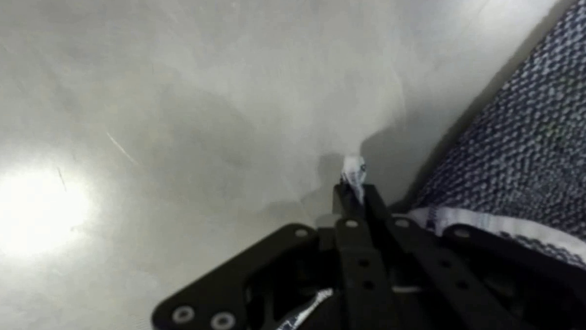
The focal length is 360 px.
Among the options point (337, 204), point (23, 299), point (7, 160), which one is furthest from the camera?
point (23, 299)

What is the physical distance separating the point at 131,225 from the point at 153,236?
1.3 cm

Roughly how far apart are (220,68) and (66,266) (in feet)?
0.455

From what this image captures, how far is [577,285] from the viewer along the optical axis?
0.310 ft

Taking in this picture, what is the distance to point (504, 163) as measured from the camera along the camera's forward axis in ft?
0.545

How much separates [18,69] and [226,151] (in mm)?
103

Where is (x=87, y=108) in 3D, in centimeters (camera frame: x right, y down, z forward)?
(-9.9, -2.7, 17.3)

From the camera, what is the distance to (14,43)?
166mm

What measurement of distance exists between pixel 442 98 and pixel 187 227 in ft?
0.468

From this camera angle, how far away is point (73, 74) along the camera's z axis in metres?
0.169

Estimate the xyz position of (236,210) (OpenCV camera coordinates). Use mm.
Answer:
(-29, 23, 186)

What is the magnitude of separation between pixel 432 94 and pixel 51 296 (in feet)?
0.757

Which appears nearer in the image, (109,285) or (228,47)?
(228,47)

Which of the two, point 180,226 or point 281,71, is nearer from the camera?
point 281,71

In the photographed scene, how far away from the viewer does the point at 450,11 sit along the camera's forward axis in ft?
0.519

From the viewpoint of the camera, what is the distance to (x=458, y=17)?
15.9cm

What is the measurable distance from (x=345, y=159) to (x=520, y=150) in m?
0.080

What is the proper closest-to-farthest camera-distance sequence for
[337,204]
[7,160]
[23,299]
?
1. [337,204]
2. [7,160]
3. [23,299]

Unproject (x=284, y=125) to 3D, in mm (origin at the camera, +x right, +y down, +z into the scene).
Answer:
(-4, -19, 173)

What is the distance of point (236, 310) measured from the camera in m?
0.087

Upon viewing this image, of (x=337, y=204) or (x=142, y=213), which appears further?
(x=142, y=213)

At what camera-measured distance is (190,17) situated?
16.1cm

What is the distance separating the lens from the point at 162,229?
190 mm
